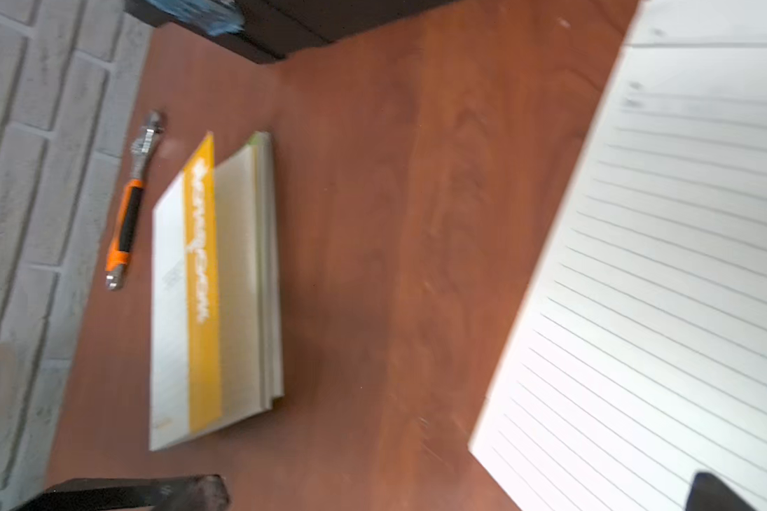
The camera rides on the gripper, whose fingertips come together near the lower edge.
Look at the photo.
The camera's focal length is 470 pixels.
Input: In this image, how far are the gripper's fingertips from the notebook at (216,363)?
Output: 30.4 cm.
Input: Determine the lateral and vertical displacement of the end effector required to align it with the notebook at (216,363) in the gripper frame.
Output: 17.4 cm to the left; 14.4 cm down.
